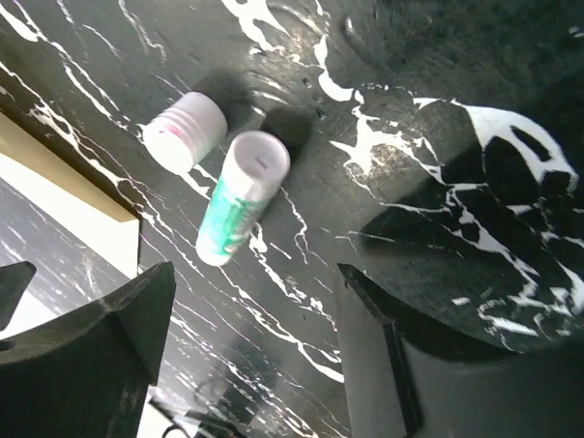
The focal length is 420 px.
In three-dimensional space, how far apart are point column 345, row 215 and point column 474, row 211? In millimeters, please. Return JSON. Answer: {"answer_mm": 42}
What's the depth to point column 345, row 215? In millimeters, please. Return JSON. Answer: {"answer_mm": 144}
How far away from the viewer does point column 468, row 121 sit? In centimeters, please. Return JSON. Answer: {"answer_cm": 9.9}
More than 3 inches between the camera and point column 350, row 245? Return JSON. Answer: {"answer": true}
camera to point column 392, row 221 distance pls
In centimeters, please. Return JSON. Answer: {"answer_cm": 13.5}
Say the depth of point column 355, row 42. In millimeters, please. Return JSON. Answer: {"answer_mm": 101}
